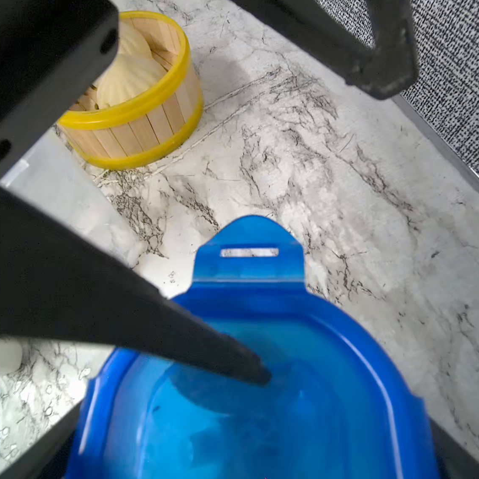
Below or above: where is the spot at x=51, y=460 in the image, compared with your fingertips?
Below.

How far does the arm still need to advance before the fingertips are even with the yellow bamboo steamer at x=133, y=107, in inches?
8.2 in.

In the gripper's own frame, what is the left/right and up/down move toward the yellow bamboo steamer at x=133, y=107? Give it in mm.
102 mm to the left / 76 mm up.

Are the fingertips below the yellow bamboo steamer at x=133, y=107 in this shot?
Yes.

